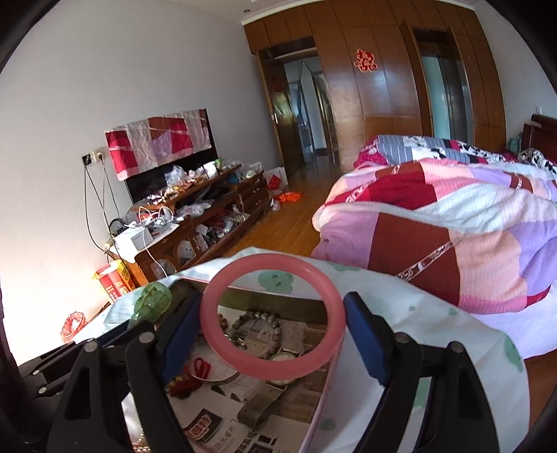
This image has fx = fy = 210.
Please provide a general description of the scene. The photo shows a bedroom with a bed covered in colourful bedding, a cluttered wooden cabinet and wood-panelled walls around the doorways. In the foreground, a black gripper holds a ring-shaped object above an open box of small items. The box rests on a surface with a pale, patterned covering.
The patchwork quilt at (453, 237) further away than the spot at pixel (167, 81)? No
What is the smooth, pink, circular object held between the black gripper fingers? A pink ring, resembling a bangle
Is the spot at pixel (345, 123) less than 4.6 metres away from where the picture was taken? Yes
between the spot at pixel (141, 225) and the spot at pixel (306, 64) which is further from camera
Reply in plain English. The spot at pixel (306, 64) sits farther back.
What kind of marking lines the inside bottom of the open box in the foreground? Printed text and pictures, like newspaper
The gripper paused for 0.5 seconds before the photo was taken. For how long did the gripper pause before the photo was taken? The gripper paused for 0.5 seconds.
